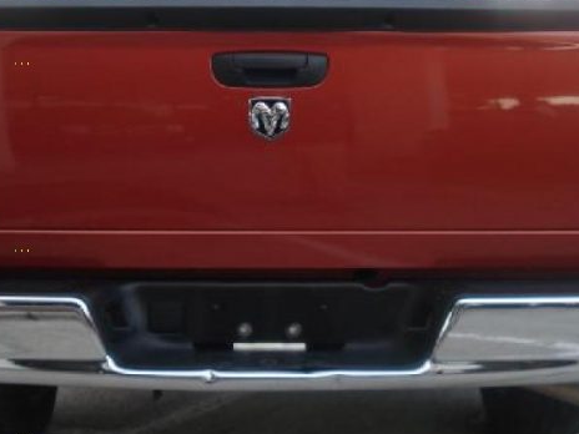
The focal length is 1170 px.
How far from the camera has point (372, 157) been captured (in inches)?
127

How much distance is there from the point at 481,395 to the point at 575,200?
1.73 m

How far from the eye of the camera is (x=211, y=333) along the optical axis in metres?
3.41

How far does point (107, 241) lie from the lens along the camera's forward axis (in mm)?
3280

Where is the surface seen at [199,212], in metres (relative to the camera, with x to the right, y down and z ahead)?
(-0.25, -0.01, 3.27)

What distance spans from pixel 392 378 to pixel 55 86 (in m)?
1.23

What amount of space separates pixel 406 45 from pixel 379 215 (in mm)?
475

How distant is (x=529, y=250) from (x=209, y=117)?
3.20 feet

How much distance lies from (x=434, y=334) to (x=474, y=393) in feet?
5.67

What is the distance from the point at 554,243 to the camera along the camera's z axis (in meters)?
3.30

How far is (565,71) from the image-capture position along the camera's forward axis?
3.21 metres

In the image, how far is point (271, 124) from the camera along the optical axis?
3.22m

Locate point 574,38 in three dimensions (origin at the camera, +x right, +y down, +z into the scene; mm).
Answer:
(784, -493, 3213)

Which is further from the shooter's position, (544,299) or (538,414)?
(538,414)

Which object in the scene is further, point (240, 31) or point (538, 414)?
point (538, 414)

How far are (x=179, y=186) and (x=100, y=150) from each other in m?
0.24

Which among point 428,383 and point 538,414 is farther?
point 538,414

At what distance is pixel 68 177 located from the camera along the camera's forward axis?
127 inches

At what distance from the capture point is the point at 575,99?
322 cm

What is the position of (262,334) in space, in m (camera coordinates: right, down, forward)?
(-0.08, 0.34, 3.41)

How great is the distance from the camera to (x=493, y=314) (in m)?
3.21
